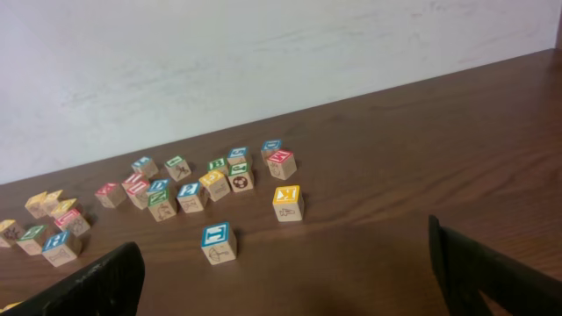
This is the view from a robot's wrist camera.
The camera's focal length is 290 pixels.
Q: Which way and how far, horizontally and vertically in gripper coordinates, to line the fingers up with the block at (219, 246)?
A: 6.3 centimeters left, 14.0 centimeters down
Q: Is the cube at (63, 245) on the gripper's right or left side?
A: left
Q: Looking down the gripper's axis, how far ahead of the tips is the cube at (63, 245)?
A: 21.3 centimeters
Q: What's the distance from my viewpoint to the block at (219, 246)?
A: 30.1 centimeters
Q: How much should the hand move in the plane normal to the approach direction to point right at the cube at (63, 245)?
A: 28.2 centimeters left, 18.7 centimeters down
